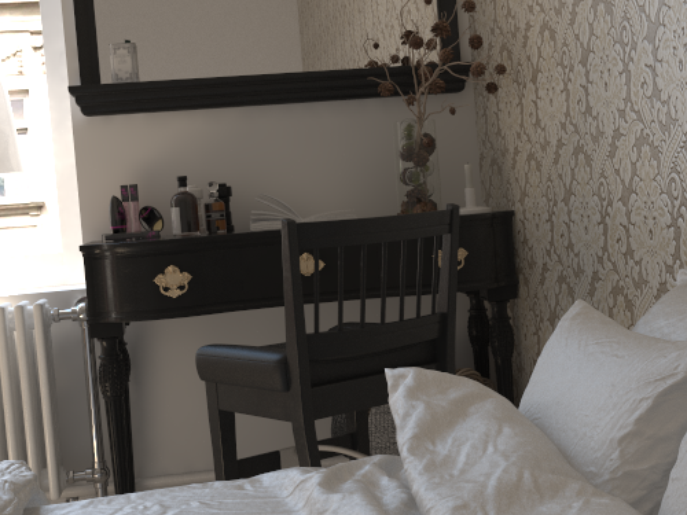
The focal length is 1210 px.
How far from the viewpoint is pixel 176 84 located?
3.30 meters

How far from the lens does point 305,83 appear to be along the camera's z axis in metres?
3.36

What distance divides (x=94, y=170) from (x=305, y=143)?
585 millimetres

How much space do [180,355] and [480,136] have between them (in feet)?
3.42

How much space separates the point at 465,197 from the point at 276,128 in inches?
23.2

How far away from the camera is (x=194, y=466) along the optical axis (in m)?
3.41

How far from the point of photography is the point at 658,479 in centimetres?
141

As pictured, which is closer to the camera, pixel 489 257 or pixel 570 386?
pixel 570 386

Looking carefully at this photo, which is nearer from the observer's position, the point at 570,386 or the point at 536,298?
the point at 570,386

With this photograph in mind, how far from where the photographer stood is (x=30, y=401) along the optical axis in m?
3.19

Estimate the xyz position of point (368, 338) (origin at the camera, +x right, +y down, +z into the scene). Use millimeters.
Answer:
(53, 166, 2492)

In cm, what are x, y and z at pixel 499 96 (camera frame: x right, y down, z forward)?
(41, -43, 319)

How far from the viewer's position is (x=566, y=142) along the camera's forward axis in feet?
8.69

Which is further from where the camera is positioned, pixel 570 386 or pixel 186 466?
pixel 186 466

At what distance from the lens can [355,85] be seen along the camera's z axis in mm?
3378

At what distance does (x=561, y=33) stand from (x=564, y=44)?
0.03m

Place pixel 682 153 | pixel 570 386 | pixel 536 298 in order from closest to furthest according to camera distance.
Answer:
pixel 570 386 < pixel 682 153 < pixel 536 298

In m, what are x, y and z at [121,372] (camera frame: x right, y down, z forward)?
(-0.55, 0.29, 3.06)

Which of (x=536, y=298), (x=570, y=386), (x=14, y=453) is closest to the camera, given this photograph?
(x=570, y=386)

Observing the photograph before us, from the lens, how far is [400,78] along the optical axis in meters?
3.39

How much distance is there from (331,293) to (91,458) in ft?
2.85

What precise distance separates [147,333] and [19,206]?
0.57 m

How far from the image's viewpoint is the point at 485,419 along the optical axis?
1.62 m
